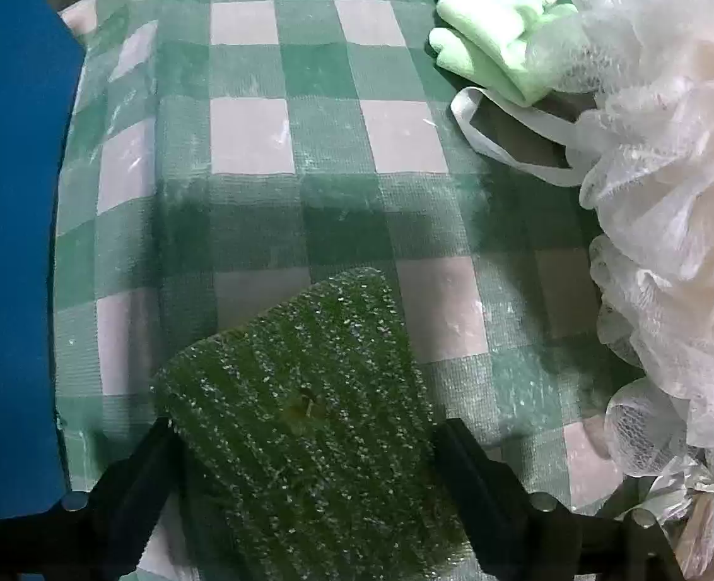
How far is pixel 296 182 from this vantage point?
114mm

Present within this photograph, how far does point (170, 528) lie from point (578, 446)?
0.460 feet

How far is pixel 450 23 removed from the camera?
0.135m

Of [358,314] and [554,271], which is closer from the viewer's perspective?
[358,314]

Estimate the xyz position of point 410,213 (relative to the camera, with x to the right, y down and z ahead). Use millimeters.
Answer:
(17, -24, 121)

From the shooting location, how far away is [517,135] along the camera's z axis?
13.4 centimetres

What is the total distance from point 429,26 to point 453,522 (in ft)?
0.613

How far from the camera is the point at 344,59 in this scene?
12.8cm

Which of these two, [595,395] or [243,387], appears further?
[595,395]

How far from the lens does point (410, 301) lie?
0.116 metres

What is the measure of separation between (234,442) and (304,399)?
0.070ft

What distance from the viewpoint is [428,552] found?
94 millimetres

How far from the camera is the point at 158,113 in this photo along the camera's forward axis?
106mm

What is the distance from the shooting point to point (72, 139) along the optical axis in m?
0.117

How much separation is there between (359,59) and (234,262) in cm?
9.3

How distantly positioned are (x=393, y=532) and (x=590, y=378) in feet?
0.286

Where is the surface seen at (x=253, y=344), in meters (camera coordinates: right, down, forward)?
(-0.026, 0.014, 0.096)

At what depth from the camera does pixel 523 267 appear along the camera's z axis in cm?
12.5

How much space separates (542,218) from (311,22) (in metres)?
0.116

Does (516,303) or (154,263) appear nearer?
(154,263)

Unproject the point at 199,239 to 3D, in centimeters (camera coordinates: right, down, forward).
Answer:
(-4.4, -1.5, 10.2)
